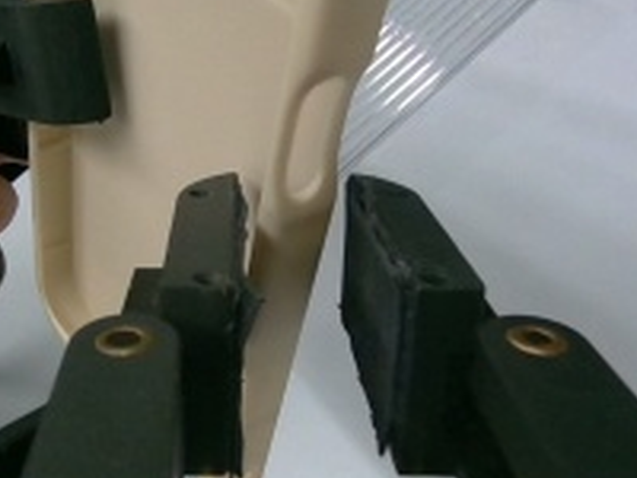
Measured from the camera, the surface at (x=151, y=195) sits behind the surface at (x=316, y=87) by 48 mm.
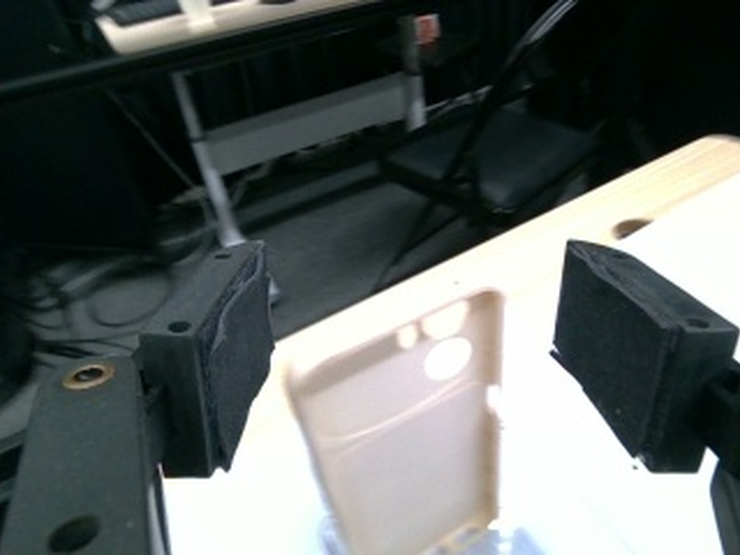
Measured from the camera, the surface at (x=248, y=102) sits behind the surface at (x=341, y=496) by 1436 mm.
